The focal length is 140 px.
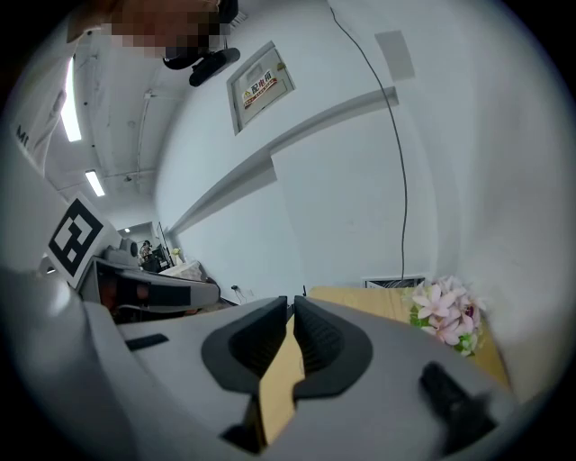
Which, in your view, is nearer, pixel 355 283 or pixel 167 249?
pixel 355 283

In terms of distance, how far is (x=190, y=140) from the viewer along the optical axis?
1114mm

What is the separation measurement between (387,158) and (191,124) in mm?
1789

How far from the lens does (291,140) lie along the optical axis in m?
0.616

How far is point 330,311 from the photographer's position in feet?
0.252

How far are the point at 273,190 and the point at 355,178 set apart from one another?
1.715 ft

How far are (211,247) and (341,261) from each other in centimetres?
153.8

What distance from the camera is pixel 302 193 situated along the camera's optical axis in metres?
0.663

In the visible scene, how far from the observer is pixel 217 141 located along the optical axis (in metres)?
0.857

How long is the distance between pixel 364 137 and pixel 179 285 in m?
0.685

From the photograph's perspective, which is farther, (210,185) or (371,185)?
(210,185)

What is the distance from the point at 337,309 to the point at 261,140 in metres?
0.792

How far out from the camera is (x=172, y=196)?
1.736 m

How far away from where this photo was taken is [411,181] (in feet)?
1.311

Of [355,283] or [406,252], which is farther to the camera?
[355,283]

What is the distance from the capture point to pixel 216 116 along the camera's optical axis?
2.667ft

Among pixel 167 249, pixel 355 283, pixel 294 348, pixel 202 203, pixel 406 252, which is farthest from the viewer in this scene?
pixel 167 249

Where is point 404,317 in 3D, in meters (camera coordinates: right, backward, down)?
(0.334, -0.284, 0.257)

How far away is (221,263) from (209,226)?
468 millimetres

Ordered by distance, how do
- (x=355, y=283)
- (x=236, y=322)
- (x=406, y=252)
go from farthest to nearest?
(x=355, y=283) > (x=406, y=252) > (x=236, y=322)

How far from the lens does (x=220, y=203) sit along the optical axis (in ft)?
4.031

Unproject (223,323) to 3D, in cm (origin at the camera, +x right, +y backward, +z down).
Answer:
(-3.5, -6.0, 5.1)

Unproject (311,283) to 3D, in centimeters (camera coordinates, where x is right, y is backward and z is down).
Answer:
(13.2, -78.1, 32.4)
